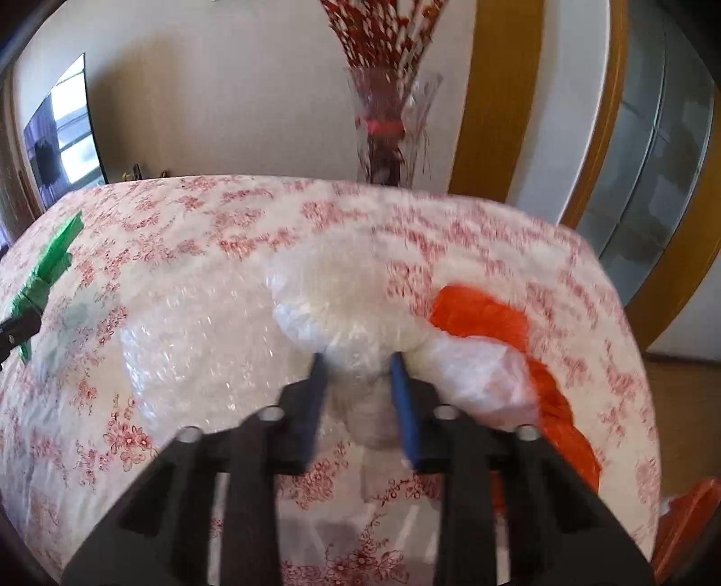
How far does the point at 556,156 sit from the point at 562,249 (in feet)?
1.694

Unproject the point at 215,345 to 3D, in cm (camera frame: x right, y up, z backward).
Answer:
(-8.9, -3.2, -15.4)

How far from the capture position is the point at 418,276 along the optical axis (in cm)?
20.2

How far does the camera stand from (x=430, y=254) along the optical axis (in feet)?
0.727

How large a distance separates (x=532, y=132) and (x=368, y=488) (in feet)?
2.518

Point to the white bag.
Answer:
(468, 369)

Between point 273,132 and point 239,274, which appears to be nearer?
point 239,274

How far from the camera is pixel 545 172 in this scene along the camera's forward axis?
0.565 m

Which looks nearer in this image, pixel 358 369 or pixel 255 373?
pixel 358 369

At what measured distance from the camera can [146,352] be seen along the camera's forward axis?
144 millimetres

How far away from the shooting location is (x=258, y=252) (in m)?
0.215

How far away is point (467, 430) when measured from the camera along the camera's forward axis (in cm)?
6.9

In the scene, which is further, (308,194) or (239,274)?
(308,194)

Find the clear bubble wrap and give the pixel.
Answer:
[342, 315]

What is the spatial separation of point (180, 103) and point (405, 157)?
31.50 inches

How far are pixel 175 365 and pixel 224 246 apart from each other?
0.382 ft

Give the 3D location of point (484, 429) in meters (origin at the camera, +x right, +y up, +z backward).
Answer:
(0.038, -0.040, -0.070)

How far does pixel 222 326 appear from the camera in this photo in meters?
0.164

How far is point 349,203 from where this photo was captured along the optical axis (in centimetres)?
27.3
